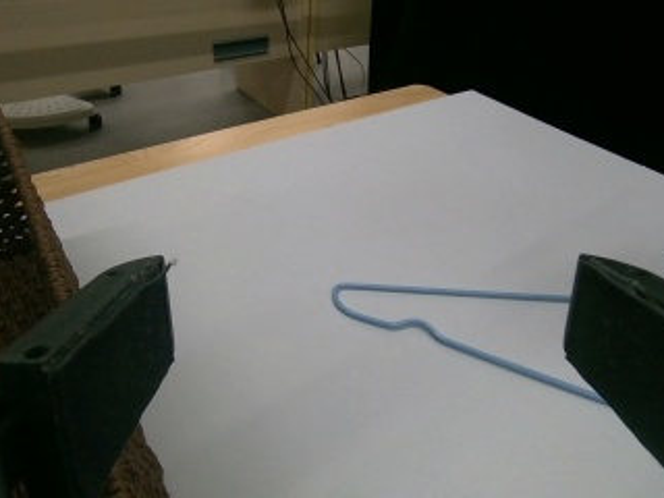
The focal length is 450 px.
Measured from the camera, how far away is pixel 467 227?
0.429 meters

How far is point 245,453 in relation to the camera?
0.819 feet

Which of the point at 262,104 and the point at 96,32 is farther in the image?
the point at 262,104

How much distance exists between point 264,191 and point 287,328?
17.6 centimetres

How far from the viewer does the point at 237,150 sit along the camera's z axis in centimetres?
50.9

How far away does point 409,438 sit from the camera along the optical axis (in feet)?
0.867

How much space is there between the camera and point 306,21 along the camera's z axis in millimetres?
1629

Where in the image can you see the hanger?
[463, 293]

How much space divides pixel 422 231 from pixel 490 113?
0.316 meters

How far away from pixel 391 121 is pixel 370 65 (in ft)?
2.947

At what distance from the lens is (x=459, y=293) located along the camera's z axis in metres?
0.360

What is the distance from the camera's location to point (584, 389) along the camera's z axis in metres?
0.295

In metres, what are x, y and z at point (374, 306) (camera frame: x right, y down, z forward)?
(0.032, 0.043, 0.344)

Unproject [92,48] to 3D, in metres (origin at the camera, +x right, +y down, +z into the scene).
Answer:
(-0.674, -0.563, 1.242)

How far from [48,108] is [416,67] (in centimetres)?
132.9

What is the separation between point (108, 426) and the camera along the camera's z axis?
69 millimetres

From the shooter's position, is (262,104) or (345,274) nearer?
(345,274)
